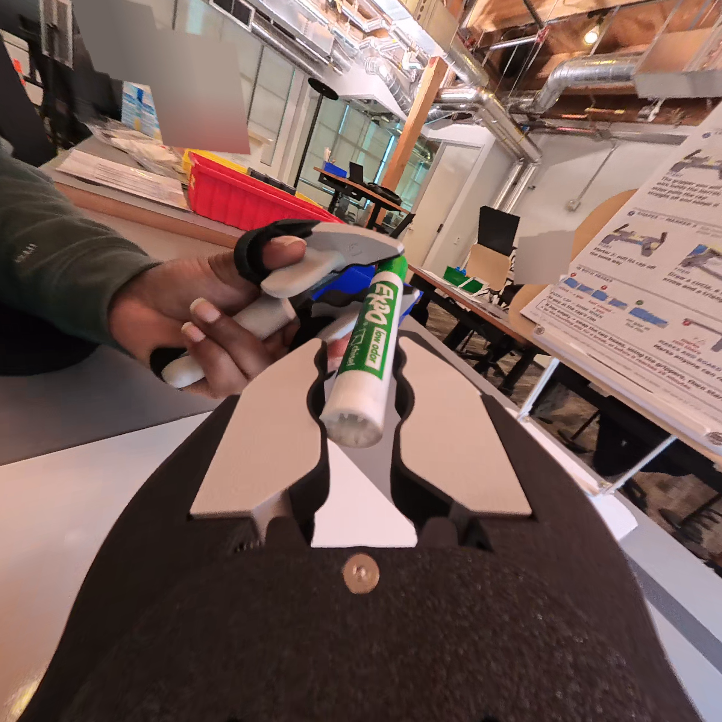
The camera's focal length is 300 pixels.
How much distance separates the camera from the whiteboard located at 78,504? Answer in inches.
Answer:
7 inches
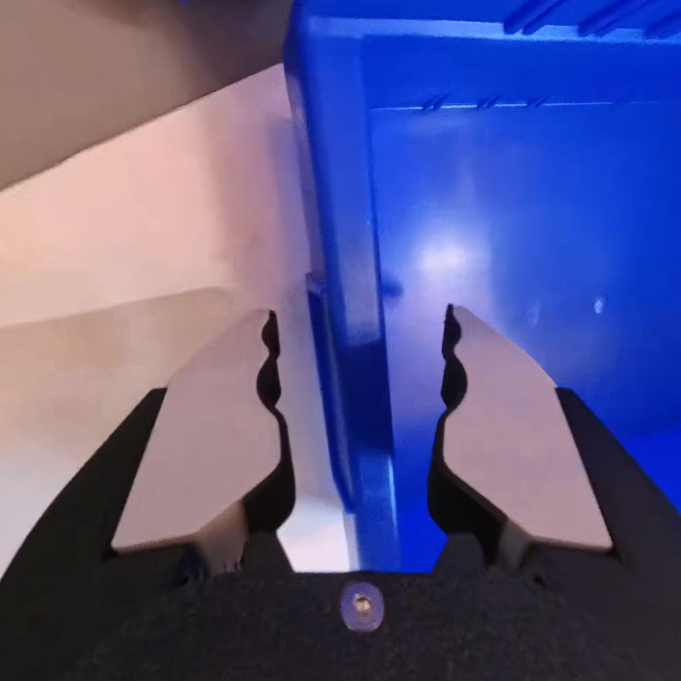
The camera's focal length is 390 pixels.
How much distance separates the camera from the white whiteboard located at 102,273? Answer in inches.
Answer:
5 inches
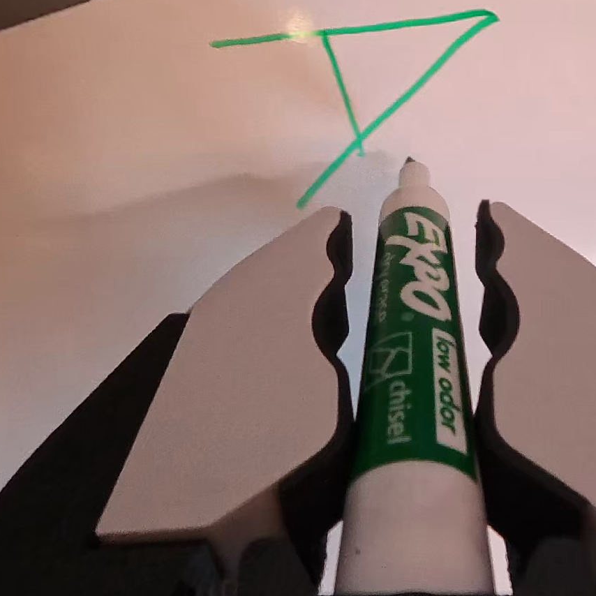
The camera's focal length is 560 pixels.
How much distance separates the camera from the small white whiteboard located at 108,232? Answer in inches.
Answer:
7 inches
